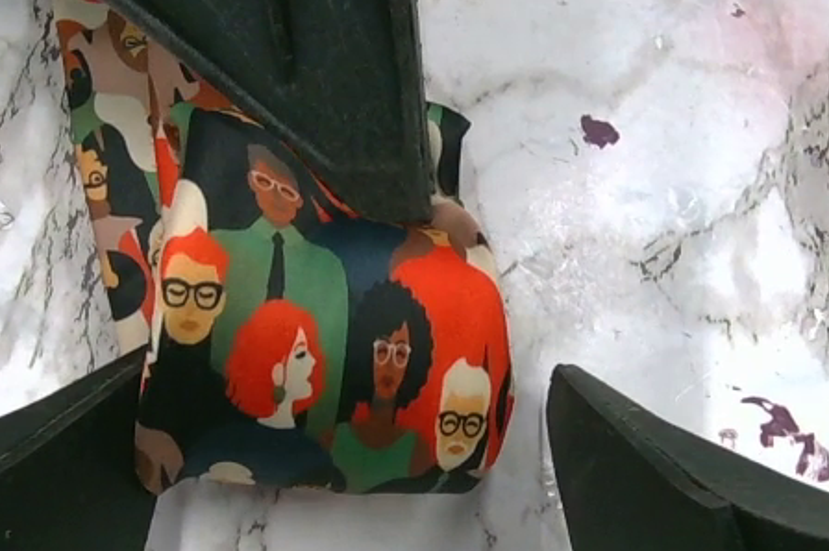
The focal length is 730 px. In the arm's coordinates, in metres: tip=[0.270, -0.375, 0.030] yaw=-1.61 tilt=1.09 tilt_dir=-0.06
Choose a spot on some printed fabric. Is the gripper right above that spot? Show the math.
Printed fabric: pixel (330, 348)
Spot straight below the gripper: (351, 384)
Error right in the image ≈ -0.004 m
Error up in the image ≈ 0.003 m
Image right, in the arm's axes = (cos(yaw), sin(yaw)) = (cos(-1.61), sin(-1.61)) = (-0.039, -0.999)
Image up, in the arm's axes = (-sin(yaw), cos(yaw)) = (0.999, -0.039)
Move = error right * image right + error up * image up = -0.004 * (-0.039, -0.999) + 0.003 * (0.999, -0.039) = (0.003, 0.004) m
Target = tip + move = (0.270, -0.375) + (0.003, 0.004) = (0.273, -0.371) m
Length of the move = sqrt(0.003^2 + 0.004^2) = 0.005 m
Lined up (within 0.02 m)? 0.005 < 0.02, so yes
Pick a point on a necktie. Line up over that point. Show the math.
Necktie: pixel (276, 280)
Spot straight below the gripper: (351, 384)
Error right in the image ≈ -0.013 m
Error up in the image ≈ 0.014 m
Image right, in the arm's axes = (cos(yaw), sin(yaw)) = (cos(-1.61), sin(-1.61)) = (-0.039, -0.999)
Image up, in the arm's axes = (-sin(yaw), cos(yaw)) = (0.999, -0.039)
Move = error right * image right + error up * image up = -0.013 * (-0.039, -0.999) + 0.014 * (0.999, -0.039) = (0.014, 0.012) m
Target = tip + move = (0.270, -0.375) + (0.014, 0.012) = (0.284, -0.363) m
Length of the move = sqrt(0.014^2 + 0.012^2) = 0.018 m
Lined up to begin with (within 0.02 m)? 0.018 < 0.02, so yes
